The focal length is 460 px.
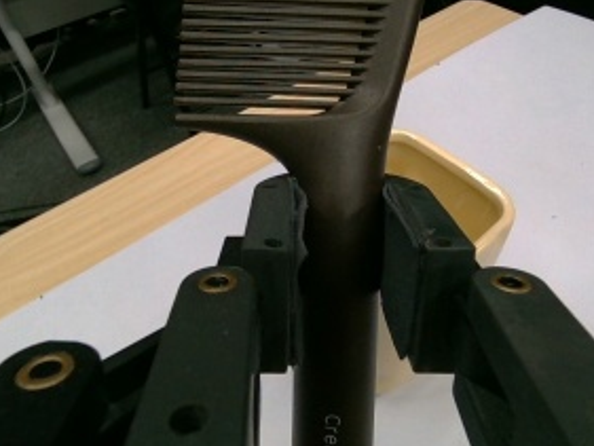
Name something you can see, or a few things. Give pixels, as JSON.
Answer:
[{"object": "comb", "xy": [324, 119]}]

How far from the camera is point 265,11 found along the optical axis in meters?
0.095

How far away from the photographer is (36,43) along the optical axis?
5.466 feet

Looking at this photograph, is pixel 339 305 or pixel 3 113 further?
pixel 3 113

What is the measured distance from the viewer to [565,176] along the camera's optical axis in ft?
1.139

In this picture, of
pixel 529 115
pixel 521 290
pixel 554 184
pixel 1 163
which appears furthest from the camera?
pixel 1 163

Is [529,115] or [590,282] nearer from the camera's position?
[590,282]

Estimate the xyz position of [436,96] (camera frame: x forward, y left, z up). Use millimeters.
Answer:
(416, -128, 117)

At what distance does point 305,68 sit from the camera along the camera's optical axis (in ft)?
0.320

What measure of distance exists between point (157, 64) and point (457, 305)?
1.730m

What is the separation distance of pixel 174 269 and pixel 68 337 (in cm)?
7.5

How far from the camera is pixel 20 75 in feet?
5.238

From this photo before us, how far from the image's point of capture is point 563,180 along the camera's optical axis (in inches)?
13.55

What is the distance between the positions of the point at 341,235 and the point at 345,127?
2.3 cm

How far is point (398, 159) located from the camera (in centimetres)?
23.9

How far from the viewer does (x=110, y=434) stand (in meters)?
0.062

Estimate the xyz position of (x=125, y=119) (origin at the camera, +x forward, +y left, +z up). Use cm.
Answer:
(149.4, 55.5, 33.7)

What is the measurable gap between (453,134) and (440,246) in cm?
33.4
